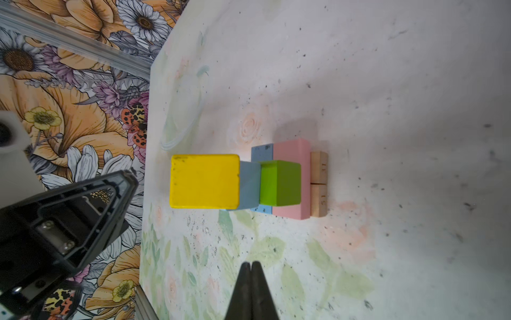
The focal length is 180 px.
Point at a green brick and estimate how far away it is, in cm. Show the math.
Location: (281, 183)
Endpoints: (280, 160), (280, 205)
Apparent span = 205 − 160 = 45 px
Physical span ≈ 2.9 cm
Distance from the camera = focal length × physical span / apparent span = 180 × 2.9 / 45 = 11.6 cm
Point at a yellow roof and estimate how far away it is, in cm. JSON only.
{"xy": [204, 181], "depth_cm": 9.9}
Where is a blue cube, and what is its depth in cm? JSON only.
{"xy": [250, 184], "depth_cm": 12.2}
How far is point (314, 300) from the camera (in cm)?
15.6
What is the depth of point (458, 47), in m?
0.103
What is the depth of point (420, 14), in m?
0.115
